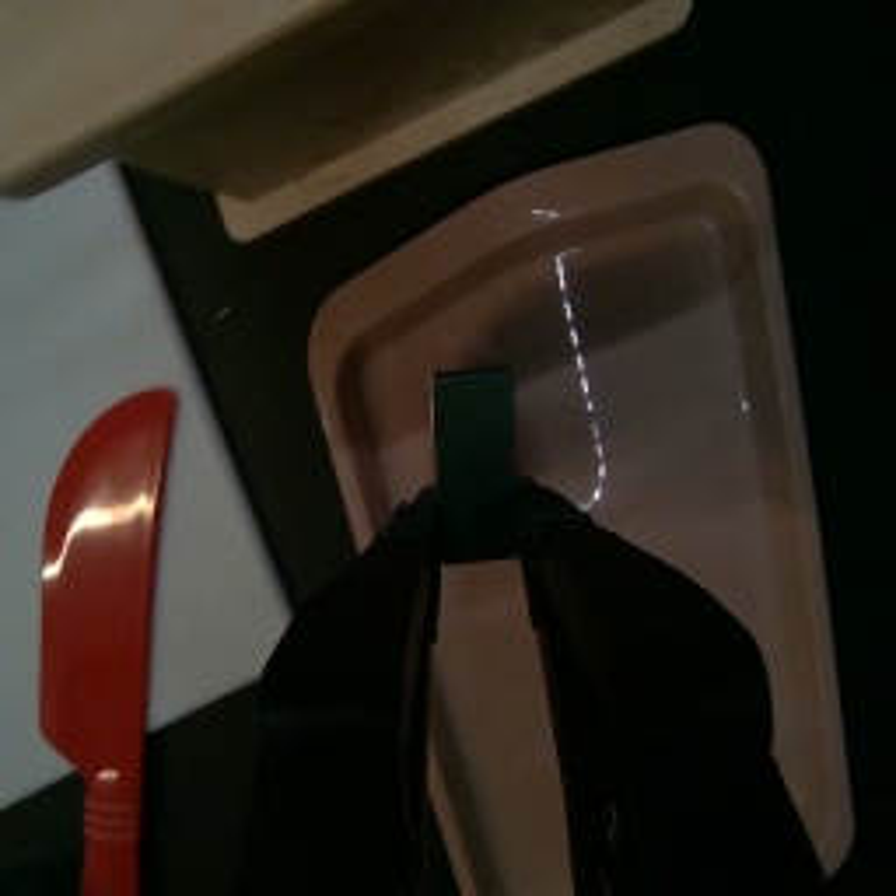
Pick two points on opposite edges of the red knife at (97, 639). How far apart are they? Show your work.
True size ≈ 3.9 cm
Edge pixels: (42, 635), (147, 643)
Size in the image = √((147 − 42)² + (643 − 635)²) = 105 px
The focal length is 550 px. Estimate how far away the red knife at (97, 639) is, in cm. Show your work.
Distance from the camera = focal length × true size / size in the image = 550 × 3.9 / 105 = 20.4 cm
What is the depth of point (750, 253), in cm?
17.0
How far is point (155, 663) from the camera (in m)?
0.202
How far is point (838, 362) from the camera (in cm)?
18.2
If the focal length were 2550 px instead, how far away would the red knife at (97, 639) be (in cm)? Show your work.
Distance from the camera = focal length × true size / size in the image = 2550 × 3.9 / 105 = 94.7 cm
